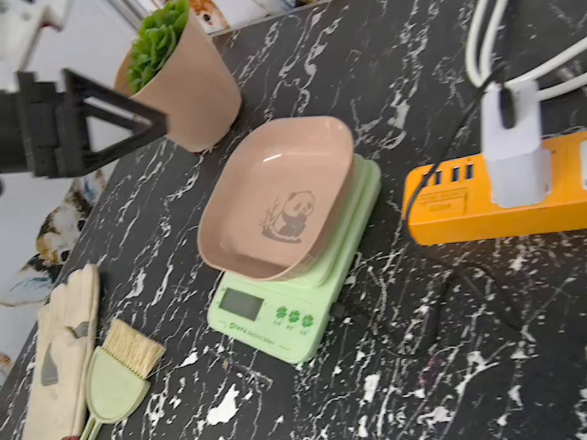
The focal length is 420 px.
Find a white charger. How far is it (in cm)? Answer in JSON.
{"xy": [515, 156], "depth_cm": 23.7}
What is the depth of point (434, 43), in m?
0.413
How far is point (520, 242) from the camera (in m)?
0.295
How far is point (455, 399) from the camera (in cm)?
28.1
